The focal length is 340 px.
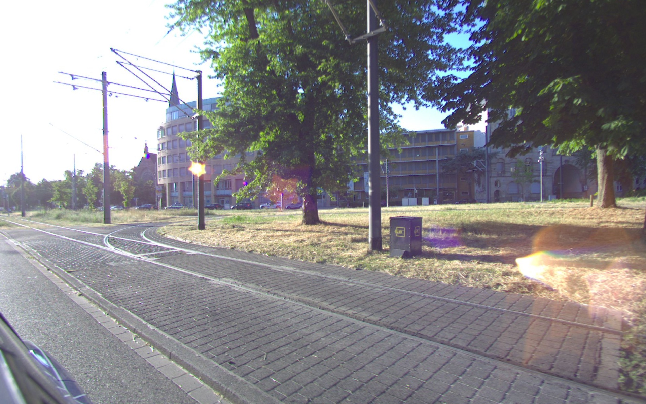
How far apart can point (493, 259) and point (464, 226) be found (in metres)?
4.27

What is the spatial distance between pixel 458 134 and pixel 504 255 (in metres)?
74.8

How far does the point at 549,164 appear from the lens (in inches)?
2712

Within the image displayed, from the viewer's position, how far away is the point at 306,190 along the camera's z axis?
10902 millimetres

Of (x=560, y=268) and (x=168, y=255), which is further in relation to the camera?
(x=168, y=255)

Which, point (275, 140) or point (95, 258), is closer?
point (95, 258)

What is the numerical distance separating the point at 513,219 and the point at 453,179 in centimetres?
6554

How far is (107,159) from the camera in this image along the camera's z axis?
83.9 feet

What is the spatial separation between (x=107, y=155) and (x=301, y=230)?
20.8 meters

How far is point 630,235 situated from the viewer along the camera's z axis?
7855mm

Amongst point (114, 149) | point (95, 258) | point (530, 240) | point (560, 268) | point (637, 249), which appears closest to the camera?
point (560, 268)

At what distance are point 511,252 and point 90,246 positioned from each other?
1307 centimetres

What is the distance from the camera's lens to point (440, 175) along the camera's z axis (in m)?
68.2

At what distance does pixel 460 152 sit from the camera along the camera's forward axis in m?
74.8

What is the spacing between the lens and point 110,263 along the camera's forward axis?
27.6ft

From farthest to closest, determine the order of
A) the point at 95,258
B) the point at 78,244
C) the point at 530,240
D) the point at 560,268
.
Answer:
the point at 78,244 → the point at 95,258 → the point at 530,240 → the point at 560,268

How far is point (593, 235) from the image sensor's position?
844cm

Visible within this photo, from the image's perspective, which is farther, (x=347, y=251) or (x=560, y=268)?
(x=347, y=251)

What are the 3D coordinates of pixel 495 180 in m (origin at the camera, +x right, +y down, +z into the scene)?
(36.19, -3.93, 68.38)

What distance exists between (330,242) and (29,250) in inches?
390

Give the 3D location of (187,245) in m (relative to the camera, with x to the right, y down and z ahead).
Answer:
(-4.50, 1.49, 11.55)

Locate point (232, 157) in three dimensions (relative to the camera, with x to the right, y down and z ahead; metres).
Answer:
(-3.24, -1.59, 12.71)

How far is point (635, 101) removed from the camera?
691cm
